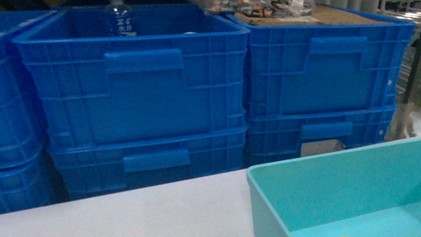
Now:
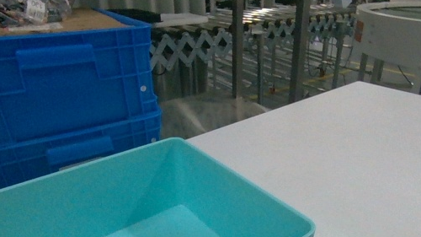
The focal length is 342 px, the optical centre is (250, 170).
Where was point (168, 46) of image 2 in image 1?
hidden
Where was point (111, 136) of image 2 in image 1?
[351, 122]
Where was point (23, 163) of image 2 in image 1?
[282, 134]
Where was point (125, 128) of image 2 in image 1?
[363, 117]
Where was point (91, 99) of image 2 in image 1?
[346, 86]
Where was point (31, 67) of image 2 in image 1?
[318, 52]
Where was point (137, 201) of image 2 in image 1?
[415, 184]
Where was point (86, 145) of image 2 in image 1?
[331, 127]
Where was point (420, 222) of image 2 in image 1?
out of view
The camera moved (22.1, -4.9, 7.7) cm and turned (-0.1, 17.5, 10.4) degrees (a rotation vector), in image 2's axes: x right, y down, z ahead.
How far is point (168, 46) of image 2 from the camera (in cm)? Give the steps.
Same point in image 1: hidden, so can't triangulate
Estimated depth ≈ 147.0 cm
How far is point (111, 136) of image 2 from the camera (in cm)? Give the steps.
Same point in image 1: (351, 122)
Lens distortion: small
Without the rotation = (351, 122) rotated by (0.1, -17.5, -10.4) degrees = (234, 116)
Shift in x = 234 - 111 = 123 px
Pixels from centre = 234 - 250 = -16 px
Depth = (focal length × move right - pixels from centre × move ahead) / shift = (342 × 22.1 - (-16) × 7.7) / 123 = (7558.2 - (-123.2)) / 123 = 7681.4 / 123 = 62.5 cm
